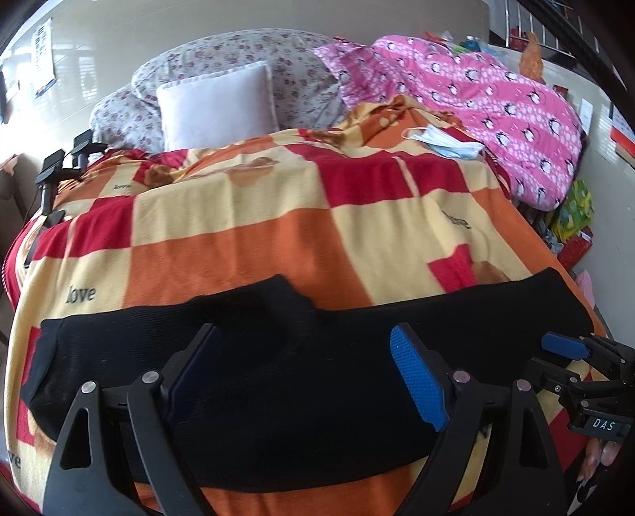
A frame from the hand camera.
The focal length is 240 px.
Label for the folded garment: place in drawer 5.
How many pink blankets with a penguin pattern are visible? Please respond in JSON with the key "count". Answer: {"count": 1}
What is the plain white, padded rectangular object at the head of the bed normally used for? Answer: Resting the head
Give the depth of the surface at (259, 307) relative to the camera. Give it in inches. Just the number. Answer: 6.9
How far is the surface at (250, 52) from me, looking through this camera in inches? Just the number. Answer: 25.2
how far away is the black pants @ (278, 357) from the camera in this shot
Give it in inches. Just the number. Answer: 5.9
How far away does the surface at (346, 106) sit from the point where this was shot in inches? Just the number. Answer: 30.9
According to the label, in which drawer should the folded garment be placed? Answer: Drawer 5
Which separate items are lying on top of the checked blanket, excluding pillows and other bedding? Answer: Black garment, face mask
